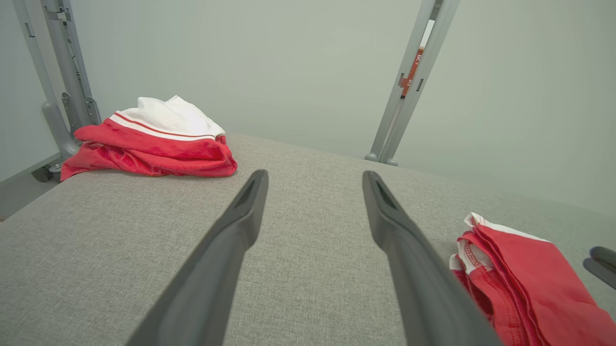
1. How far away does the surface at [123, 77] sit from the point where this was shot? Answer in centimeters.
Roughly 74.0 cm.
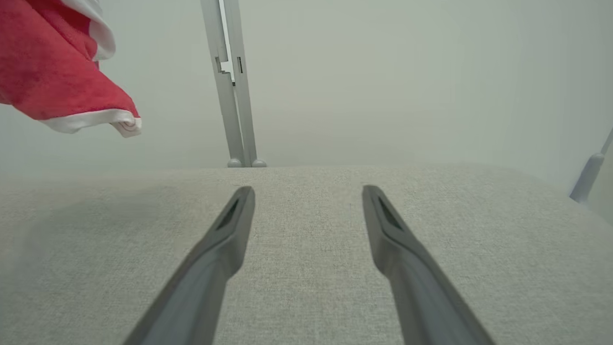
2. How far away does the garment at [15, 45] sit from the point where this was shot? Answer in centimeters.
Roughly 17.3 cm.
